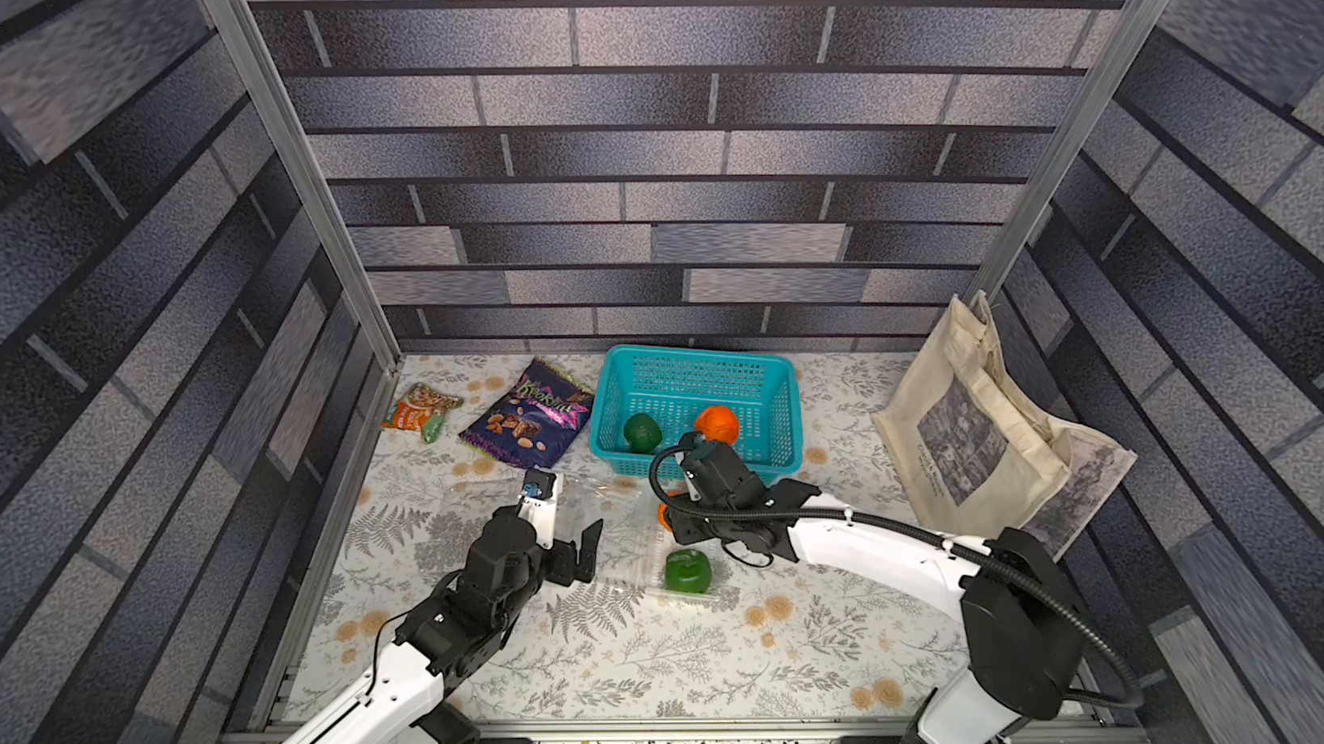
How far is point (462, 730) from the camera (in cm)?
67.0
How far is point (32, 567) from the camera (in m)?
0.530
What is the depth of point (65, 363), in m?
0.555
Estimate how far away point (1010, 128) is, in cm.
91.3
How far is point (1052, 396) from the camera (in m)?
0.957
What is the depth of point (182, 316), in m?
0.703
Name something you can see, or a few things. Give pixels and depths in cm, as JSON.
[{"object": "small orange green snack bag", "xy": [423, 409], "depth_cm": 109.1}, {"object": "purple candy bag", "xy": [533, 422], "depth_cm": 105.5}]
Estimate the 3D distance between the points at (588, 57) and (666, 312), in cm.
49.1
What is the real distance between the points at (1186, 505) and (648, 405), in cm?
79.7
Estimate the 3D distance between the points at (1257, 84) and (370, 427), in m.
1.389
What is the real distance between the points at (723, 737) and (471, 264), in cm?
89.4
